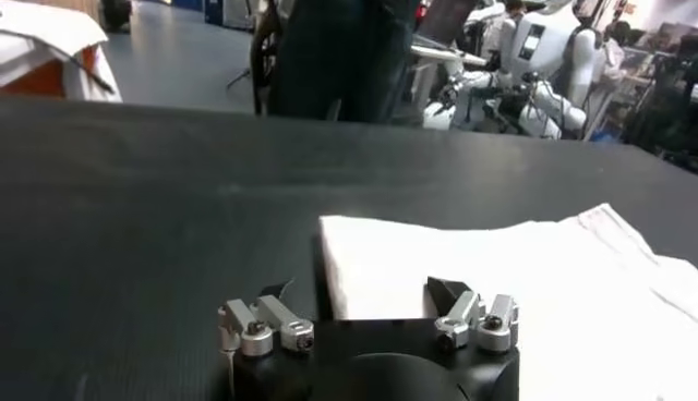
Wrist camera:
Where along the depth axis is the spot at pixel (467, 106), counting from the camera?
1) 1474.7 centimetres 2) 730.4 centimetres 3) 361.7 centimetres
3)
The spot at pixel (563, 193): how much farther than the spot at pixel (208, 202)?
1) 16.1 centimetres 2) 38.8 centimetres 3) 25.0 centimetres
1)
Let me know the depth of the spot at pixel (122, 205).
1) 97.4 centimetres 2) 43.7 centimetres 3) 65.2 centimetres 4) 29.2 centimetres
4)
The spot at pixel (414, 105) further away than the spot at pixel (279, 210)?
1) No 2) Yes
2)
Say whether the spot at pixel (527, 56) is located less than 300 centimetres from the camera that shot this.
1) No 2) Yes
2)
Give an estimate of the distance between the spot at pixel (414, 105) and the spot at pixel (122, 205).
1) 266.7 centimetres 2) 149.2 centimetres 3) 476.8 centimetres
2)
